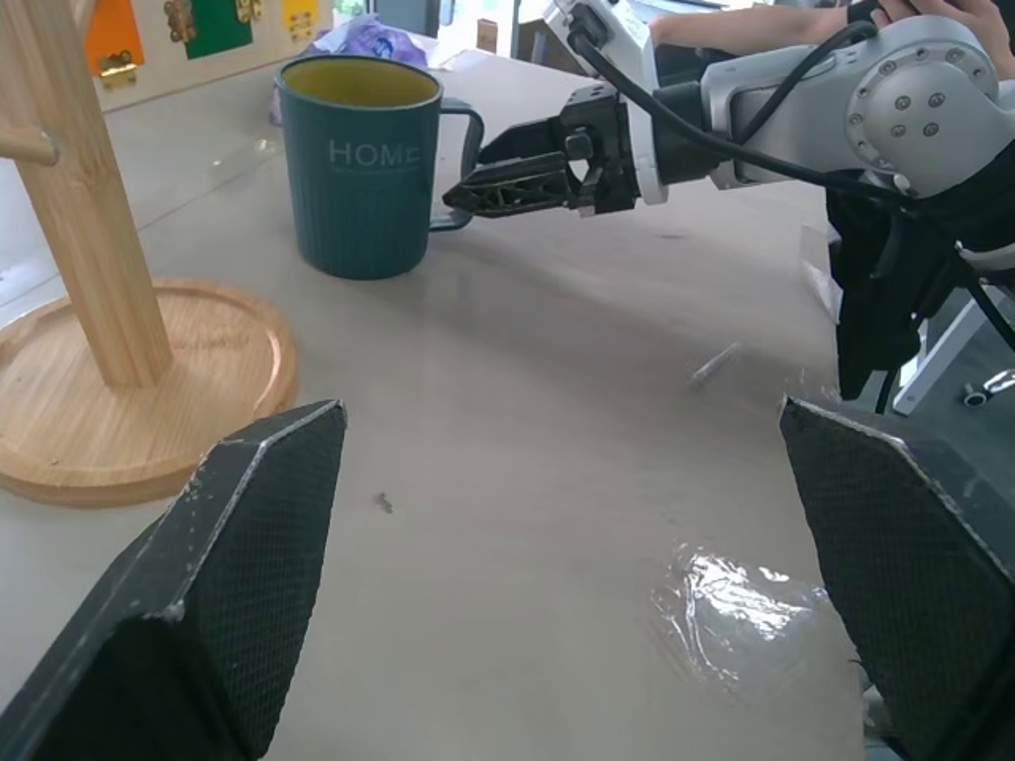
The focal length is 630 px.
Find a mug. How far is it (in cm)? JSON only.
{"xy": [363, 160], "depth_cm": 27.3}
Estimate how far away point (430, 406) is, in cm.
26.4
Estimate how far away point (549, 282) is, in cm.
34.7
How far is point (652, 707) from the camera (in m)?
0.184
